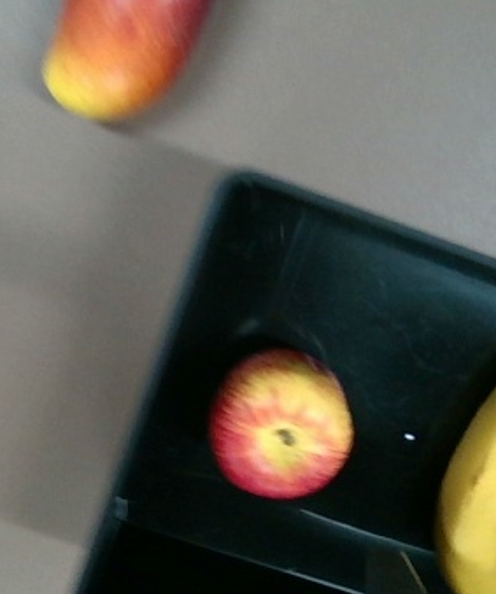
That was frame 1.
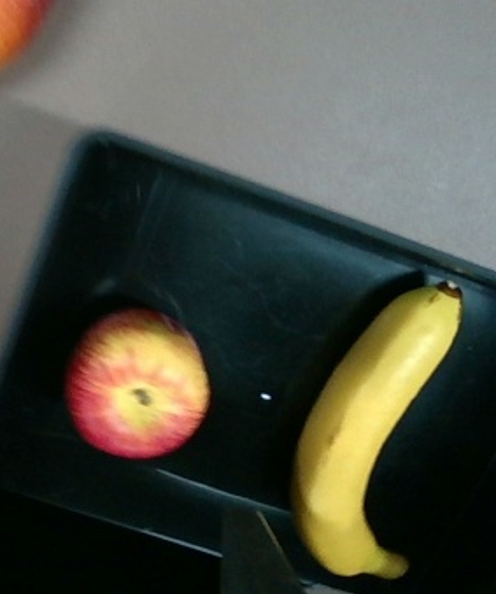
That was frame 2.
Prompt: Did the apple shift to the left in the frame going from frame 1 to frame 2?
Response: yes

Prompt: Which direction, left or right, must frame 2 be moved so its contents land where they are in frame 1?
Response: right

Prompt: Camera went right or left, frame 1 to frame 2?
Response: right

